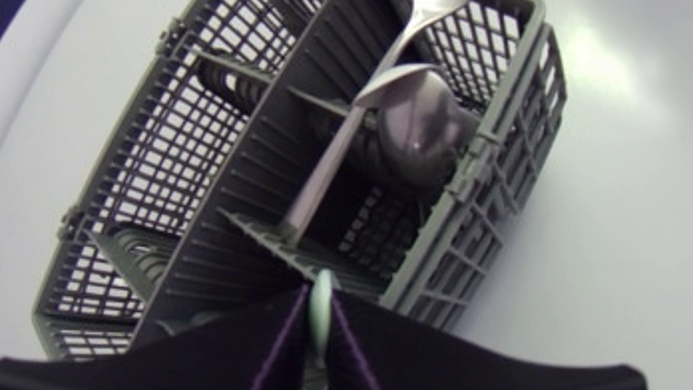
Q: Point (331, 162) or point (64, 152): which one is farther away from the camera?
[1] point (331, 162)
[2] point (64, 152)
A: 2
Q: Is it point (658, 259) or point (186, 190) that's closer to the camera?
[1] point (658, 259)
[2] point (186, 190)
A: 1
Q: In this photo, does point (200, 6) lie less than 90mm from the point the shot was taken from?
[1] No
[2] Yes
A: 1
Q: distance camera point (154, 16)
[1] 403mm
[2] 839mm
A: 1
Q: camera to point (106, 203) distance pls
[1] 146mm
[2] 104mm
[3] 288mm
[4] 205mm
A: 4
